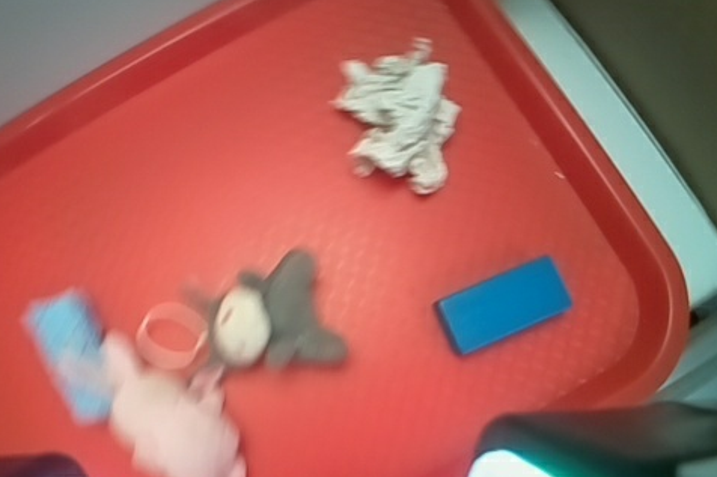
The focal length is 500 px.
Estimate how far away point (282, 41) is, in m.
0.29
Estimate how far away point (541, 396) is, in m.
0.25
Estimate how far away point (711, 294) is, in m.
0.26
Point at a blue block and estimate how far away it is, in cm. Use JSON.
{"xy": [514, 301], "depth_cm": 24.6}
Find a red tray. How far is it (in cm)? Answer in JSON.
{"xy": [192, 161], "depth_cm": 28.4}
